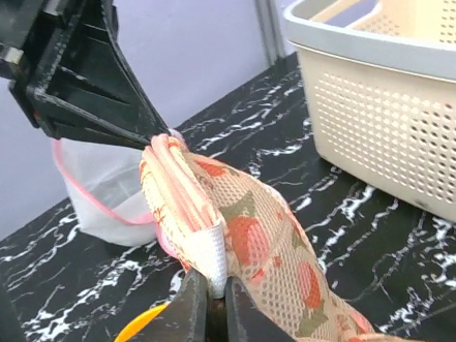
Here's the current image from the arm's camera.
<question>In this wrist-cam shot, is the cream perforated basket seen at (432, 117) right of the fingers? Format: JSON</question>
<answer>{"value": true}</answer>
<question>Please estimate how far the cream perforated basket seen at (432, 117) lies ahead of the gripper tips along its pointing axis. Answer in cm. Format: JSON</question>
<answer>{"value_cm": 22.6}</answer>
